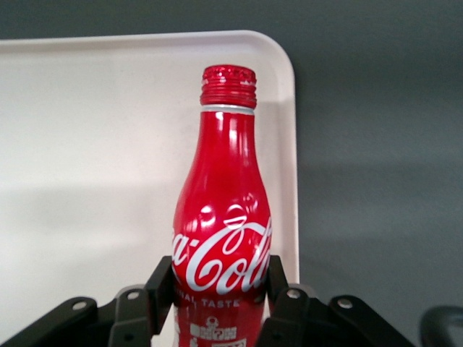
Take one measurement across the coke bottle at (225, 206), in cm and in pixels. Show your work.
Real span ≈ 4.2 cm
Edge pixels: (177, 205), (269, 208)
Span in pixels = sqrt((269 - 177)^2 + (208 - 205)^2) = 92 px
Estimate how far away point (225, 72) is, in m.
0.120
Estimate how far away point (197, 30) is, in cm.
20.2
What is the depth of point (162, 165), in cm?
20.9
